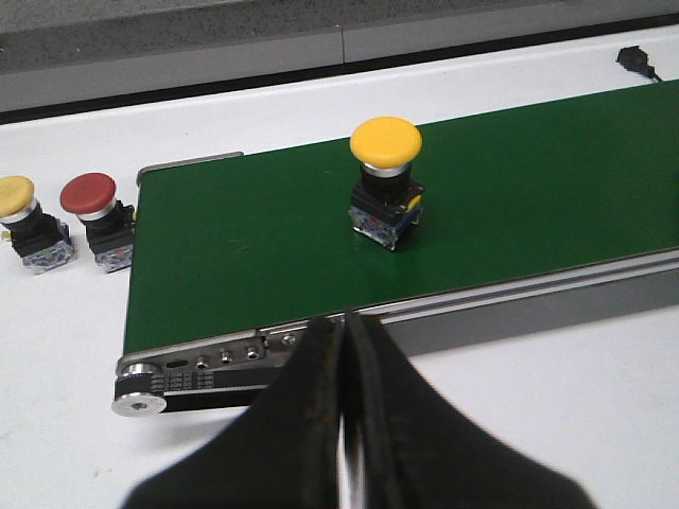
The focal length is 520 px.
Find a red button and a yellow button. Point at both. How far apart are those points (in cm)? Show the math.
Red button: at (88, 193), depth ≈ 36.8 cm
Yellow button: at (387, 142), depth ≈ 26.5 cm
Offset in the image plane ≈ 20.2 cm
Depth offset = 36.8 - 26.5 = 10.3 cm
Straight-line distance = sqrt(offset in the image plane^2 + depth offset^2) = sqrt(20.2^2 + 10.3^2) = 22.7 cm
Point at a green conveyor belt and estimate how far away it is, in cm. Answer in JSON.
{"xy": [562, 185], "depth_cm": 35.0}
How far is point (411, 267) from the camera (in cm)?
31.5
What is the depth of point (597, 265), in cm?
31.0
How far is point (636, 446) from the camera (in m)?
0.305
